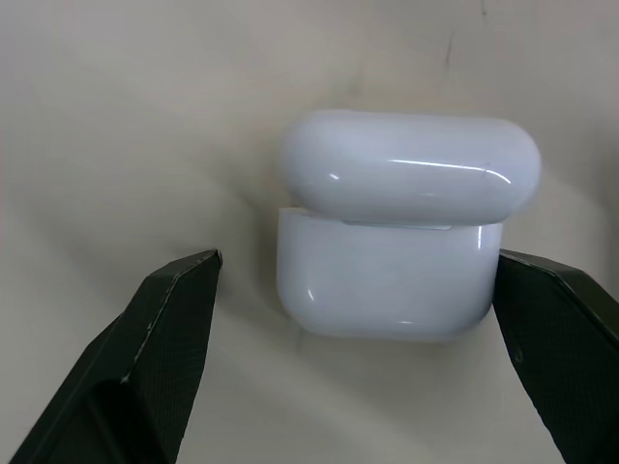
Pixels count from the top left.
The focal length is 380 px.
### distance from camera to the surface at x=173, y=268 in centimetres?
8.4 centimetres from the camera.

### Along the viewing direction, how far away is the surface at x=590, y=180 in centimetres?
I'd estimate 9.8 centimetres.

### The surface at x=338, y=157 and the surface at x=372, y=290: distance in centimetres?
roughly 2.9 centimetres

### Is the surface at x=185, y=219 more in the foreground than the surface at x=372, y=290? Yes or no?
no

